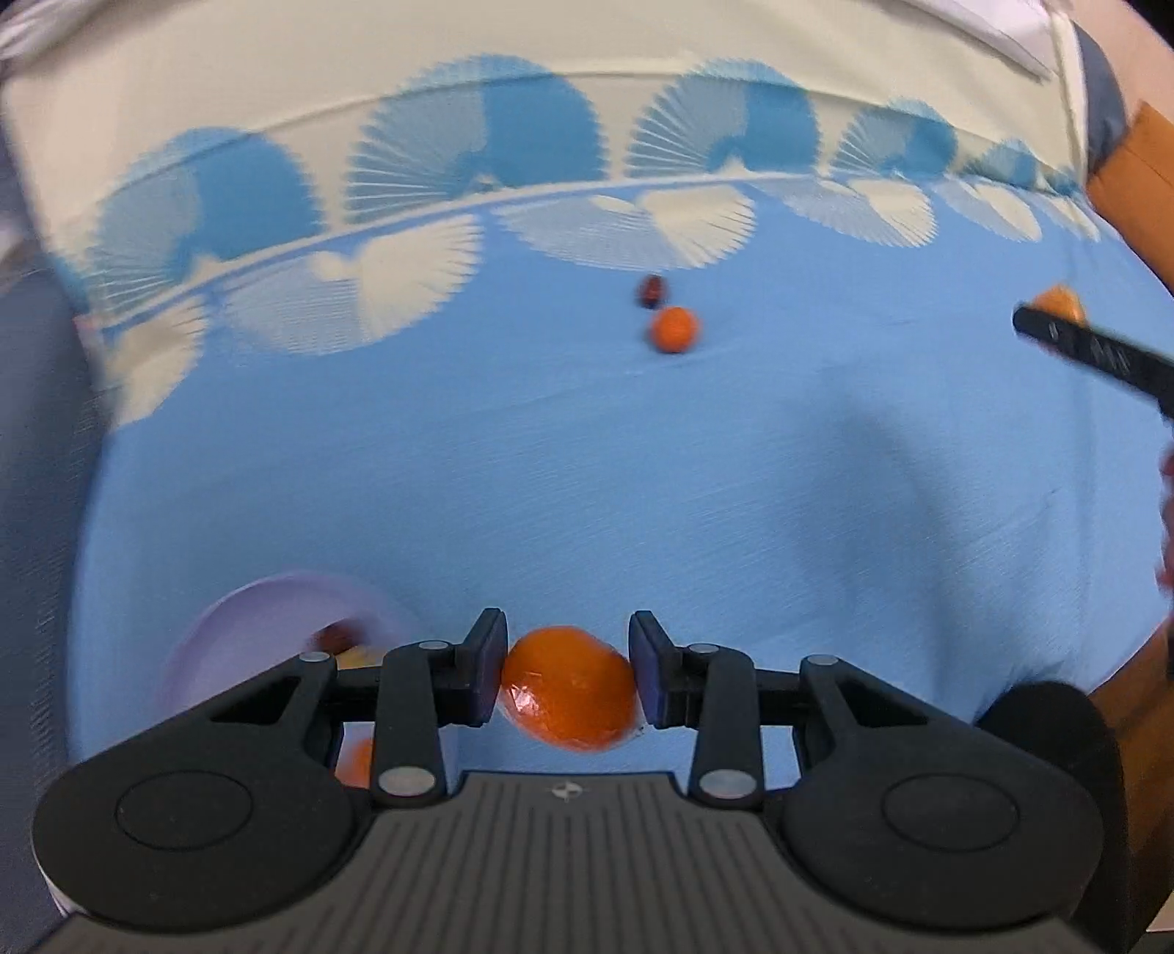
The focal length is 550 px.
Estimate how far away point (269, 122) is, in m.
0.362
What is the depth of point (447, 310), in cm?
44.6
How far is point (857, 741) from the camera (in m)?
0.063
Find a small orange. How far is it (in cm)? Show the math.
Position in the image: (674, 329)
Endpoints: (654, 319), (695, 340)
Apparent span = sqrt((695 - 654)^2 + (340 - 319)^2) = 46 px
Physical span ≈ 3.5 cm
Distance = focal length * physical span / apparent span = 550 * 3.5 / 46 = 41.8 cm
